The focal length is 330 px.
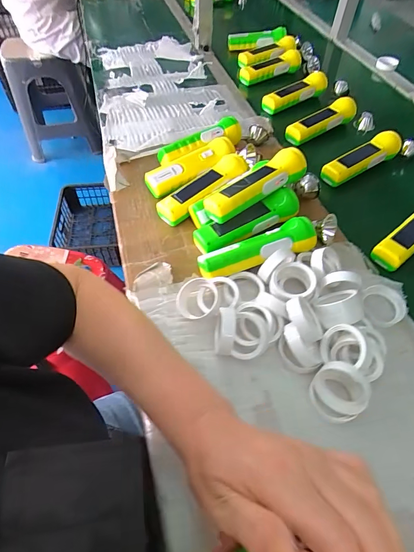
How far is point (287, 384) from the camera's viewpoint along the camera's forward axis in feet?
1.203

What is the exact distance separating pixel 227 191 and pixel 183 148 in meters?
0.147

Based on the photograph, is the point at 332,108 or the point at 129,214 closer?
the point at 129,214

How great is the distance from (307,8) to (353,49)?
24.8 centimetres

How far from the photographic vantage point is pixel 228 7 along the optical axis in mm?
913

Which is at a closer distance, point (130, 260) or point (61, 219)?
point (130, 260)

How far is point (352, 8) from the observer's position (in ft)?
2.763

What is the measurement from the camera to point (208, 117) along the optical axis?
2.233ft

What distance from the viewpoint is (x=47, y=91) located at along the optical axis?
1.725 metres

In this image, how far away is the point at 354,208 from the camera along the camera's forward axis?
0.582 m

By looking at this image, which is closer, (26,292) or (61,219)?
(26,292)

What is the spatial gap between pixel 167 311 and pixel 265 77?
594 mm

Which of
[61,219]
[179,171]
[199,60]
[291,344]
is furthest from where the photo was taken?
[61,219]

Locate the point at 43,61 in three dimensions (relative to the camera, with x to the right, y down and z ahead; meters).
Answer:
(-0.638, -0.839, 1.295)

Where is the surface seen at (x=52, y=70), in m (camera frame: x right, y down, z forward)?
(-0.622, -0.827, 1.332)

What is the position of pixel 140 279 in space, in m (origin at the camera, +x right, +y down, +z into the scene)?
(-0.092, 0.005, 0.455)

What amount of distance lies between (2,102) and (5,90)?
0.117 metres

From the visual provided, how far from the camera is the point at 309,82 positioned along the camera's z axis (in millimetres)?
647

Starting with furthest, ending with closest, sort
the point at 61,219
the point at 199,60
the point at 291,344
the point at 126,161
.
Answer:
the point at 61,219
the point at 199,60
the point at 126,161
the point at 291,344

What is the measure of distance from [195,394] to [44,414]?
0.359 ft

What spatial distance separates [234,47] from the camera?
803 mm

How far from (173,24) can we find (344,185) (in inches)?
29.83

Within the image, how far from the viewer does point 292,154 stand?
459 millimetres
